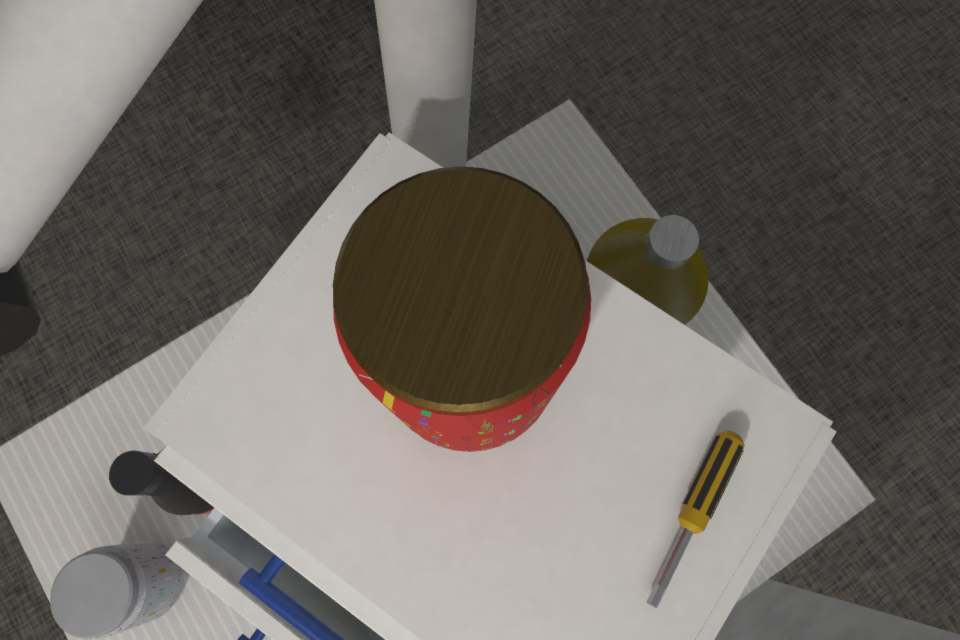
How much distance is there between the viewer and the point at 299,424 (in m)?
0.375

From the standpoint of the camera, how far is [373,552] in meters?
0.360

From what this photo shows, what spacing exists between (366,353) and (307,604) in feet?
1.157

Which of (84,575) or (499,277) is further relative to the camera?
(84,575)

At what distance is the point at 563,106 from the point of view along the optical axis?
0.816 meters

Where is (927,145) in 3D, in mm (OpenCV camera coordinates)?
(916, -357, 1507)

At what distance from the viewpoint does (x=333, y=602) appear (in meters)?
0.564

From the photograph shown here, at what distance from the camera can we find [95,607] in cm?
59.9

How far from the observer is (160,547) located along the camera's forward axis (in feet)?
2.262

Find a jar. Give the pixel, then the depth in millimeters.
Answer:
[115,589], 602 millimeters

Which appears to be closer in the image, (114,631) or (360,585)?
(360,585)

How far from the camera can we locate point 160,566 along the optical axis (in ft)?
2.158

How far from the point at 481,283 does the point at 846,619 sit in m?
0.924

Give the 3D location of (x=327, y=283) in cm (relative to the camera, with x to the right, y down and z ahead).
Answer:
(-8.1, -1.9, 39.3)

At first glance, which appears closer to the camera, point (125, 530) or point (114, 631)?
point (114, 631)

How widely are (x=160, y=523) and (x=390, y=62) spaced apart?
515mm

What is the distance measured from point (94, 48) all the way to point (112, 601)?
0.488m

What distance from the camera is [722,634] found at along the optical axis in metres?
1.147
